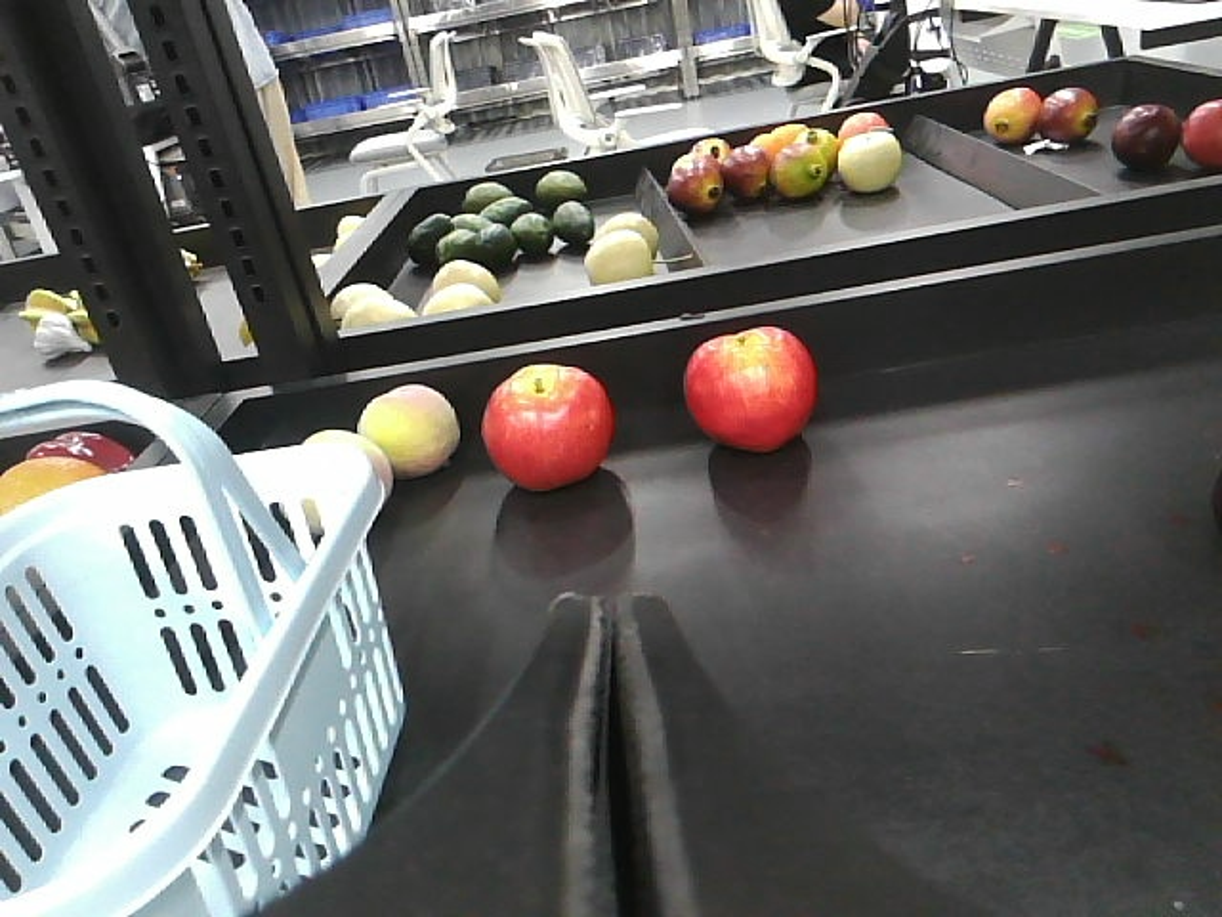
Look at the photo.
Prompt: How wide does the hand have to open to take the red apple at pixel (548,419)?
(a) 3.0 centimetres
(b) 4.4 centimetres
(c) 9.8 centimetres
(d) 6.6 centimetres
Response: c

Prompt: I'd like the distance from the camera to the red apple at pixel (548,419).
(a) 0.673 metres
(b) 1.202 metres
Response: a

